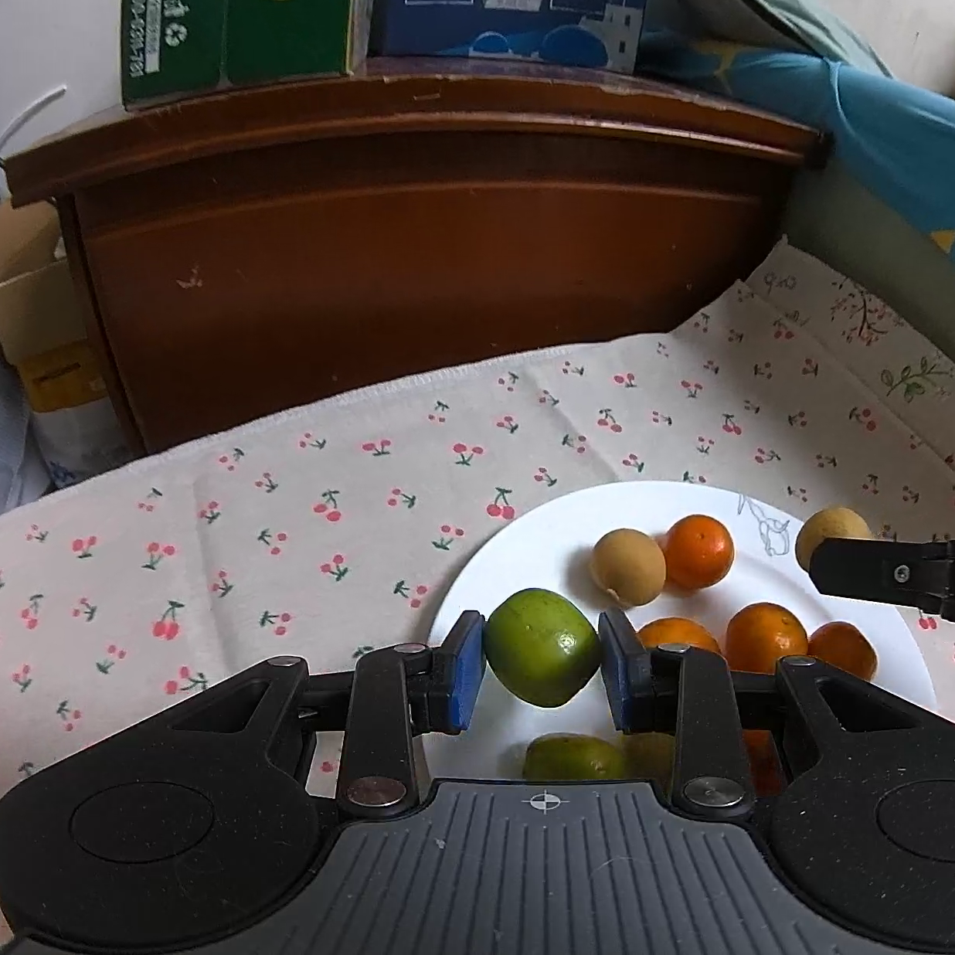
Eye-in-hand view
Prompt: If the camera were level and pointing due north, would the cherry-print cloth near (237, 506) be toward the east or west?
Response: West.

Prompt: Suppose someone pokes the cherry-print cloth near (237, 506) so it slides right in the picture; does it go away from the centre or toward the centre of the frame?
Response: Toward the centre.

